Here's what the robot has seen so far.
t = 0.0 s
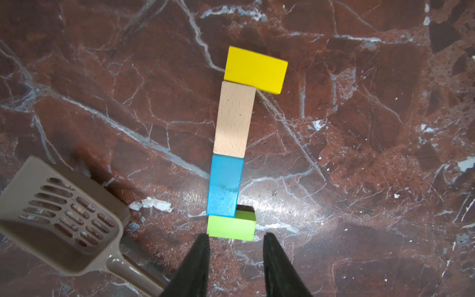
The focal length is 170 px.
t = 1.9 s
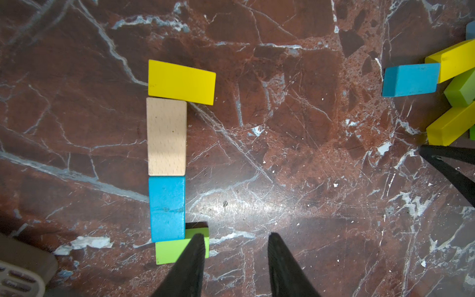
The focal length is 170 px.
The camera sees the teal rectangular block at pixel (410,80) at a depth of 18.0 cm.
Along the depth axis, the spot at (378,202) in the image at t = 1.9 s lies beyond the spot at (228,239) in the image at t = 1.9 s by 4.4 cm.
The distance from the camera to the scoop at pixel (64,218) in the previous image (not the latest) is 17.8 cm.
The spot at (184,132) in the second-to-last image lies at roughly 16.1 cm from the camera.
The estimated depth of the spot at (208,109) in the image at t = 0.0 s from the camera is 15.7 cm.
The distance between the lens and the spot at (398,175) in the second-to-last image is 18.0 cm.
